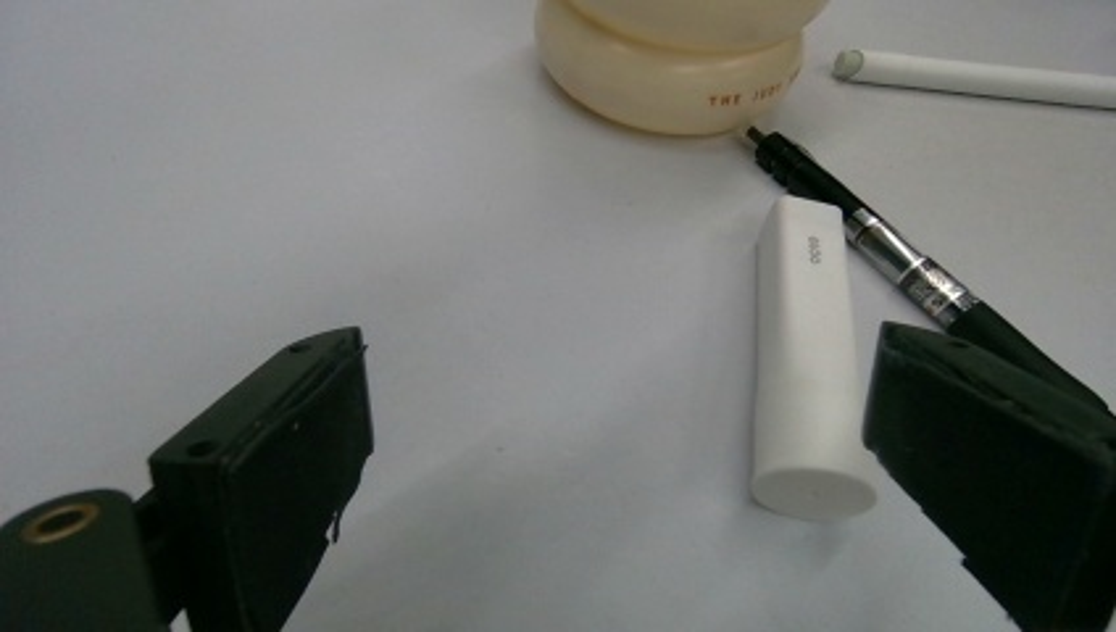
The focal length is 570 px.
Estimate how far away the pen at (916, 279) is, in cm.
16.3
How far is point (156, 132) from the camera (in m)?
0.188
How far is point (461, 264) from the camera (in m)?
0.166
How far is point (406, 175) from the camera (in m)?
0.187
